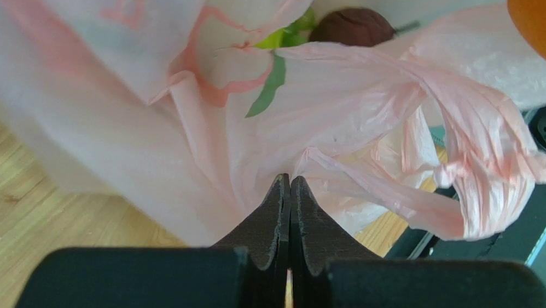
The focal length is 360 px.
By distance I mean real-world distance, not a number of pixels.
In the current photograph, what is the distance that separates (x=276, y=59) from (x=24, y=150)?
19.0 cm

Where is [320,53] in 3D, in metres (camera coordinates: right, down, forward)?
(0.022, -0.046, 0.160)

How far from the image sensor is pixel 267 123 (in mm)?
159

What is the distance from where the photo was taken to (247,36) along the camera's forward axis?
184 millimetres

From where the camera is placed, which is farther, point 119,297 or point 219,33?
point 219,33

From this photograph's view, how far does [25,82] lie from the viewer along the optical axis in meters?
0.18

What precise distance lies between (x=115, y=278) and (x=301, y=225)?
65 millimetres

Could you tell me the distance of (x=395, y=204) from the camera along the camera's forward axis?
0.13 metres

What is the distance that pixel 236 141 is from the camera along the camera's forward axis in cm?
16.1

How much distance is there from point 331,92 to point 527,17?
0.08m

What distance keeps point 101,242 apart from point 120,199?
0.03 m

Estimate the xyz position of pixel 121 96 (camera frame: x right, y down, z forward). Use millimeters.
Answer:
(-77, -30, 184)

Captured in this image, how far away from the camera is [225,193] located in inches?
6.49

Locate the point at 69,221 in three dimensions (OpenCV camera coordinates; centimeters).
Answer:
(-14.2, 4.7, 25.6)

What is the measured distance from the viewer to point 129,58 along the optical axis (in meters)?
0.17

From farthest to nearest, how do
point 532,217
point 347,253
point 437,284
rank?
point 532,217, point 347,253, point 437,284

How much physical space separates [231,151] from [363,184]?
0.06 m

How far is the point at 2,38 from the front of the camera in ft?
0.57

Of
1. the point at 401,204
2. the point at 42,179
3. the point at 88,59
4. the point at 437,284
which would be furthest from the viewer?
the point at 42,179

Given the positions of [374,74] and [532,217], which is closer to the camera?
[374,74]

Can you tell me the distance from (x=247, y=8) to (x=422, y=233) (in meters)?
0.30

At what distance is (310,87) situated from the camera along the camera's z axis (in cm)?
15.7

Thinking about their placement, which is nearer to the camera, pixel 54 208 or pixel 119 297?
pixel 119 297
